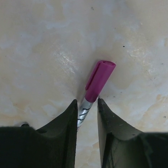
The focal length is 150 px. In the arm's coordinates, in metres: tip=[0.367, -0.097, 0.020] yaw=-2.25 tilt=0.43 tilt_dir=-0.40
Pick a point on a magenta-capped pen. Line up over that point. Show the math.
Magenta-capped pen: at (95, 90)
Going straight down, the gripper lands at: (88, 102)
Offset right in the image ≈ 0.007 m
Offset up in the image ≈ 0.016 m
Image right, in the arm's axes = (cos(yaw), sin(yaw)) = (cos(-2.25), sin(-2.25)) = (-0.628, -0.778)
Image up, in the arm's axes = (-sin(yaw), cos(yaw)) = (0.778, -0.628)
Move = offset right * image right + offset up * image up = 0.007 * (-0.628, -0.778) + 0.016 * (0.778, -0.628) = (0.008, -0.015) m
New position = tip + move = (0.367, -0.097) + (0.008, -0.015) = (0.375, -0.112) m
Length of the move = sqrt(0.008^2 + (-0.015)^2) = 0.017 m
Lined up already (within 0.02 m)? 0.017 < 0.02, so yes
